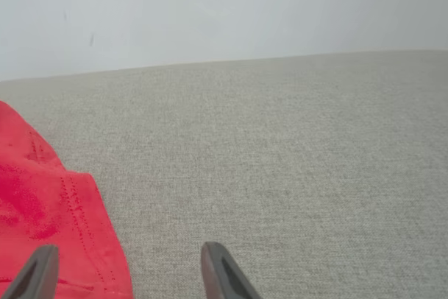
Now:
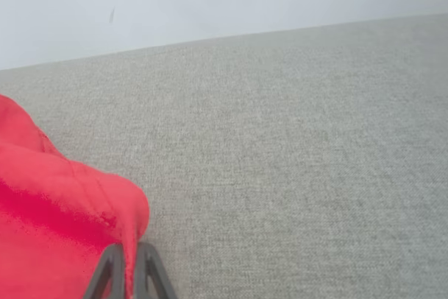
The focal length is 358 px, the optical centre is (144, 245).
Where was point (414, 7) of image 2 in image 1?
[357, 45]
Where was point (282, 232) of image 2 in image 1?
[226, 213]
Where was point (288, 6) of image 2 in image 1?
[250, 39]
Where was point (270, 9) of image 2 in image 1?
[234, 41]
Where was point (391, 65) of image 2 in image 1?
[324, 90]
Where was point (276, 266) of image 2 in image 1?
[219, 238]
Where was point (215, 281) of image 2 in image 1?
[171, 248]
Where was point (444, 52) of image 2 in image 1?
[368, 81]
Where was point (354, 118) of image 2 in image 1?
[289, 130]
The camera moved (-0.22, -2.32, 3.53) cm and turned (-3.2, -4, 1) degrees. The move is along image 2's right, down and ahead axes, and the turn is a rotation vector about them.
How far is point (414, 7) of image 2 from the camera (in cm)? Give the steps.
Match in image 1: (357, 45)
Lens distortion: too large to triangulate
Depth by eye ~ 44.0 cm
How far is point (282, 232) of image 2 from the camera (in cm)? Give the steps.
Match in image 1: (226, 213)
Lens distortion: small
Without the rotation = (226, 213) rotated by (3.2, 4, -1) degrees = (253, 190)
Parallax in y = 190 - 232 = -42 px
Pixels from centre = 190 - 245 = -55 px
Depth = (focal length * move down - pixels from centre * move ahead) / parallax = (358 * (-2.32) - (-55) * 3.53) / (-42) = (-830.56 - (-194.15)) / (-42) = -636.41 / (-42) = 15.2 cm
